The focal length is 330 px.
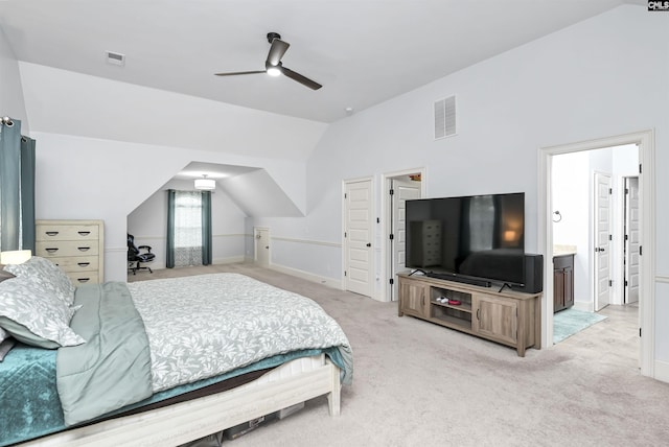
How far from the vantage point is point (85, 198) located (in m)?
4.93

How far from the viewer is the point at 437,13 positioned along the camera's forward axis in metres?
2.79

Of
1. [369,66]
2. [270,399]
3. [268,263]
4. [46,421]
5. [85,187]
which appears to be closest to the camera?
[46,421]

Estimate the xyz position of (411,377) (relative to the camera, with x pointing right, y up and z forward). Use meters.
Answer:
(0.63, -1.27, 2.69)

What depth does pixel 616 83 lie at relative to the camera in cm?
278

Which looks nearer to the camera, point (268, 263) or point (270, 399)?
point (270, 399)

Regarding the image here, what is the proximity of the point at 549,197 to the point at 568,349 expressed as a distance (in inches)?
59.5

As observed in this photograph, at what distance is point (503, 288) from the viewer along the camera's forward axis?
3.38 metres

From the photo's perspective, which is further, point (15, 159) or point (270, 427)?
point (15, 159)

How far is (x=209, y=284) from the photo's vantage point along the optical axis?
9.52 ft

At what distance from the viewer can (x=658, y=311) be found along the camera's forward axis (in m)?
2.60

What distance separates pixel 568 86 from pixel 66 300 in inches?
174

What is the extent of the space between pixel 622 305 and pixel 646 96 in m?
3.57

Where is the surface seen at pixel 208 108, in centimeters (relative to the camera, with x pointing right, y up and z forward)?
(-192, 176, 501)

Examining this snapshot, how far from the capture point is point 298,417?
84.6 inches

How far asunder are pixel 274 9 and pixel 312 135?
3586 millimetres

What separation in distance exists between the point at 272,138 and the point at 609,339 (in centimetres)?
559

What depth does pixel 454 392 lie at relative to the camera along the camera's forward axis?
246 cm

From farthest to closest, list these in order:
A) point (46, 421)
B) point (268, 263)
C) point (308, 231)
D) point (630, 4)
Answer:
1. point (268, 263)
2. point (308, 231)
3. point (630, 4)
4. point (46, 421)

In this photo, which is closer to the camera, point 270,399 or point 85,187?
point 270,399

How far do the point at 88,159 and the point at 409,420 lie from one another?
5557 millimetres

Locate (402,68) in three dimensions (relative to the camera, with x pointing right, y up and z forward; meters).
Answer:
(0.80, 1.82, 3.85)

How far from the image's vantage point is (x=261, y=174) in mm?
6906
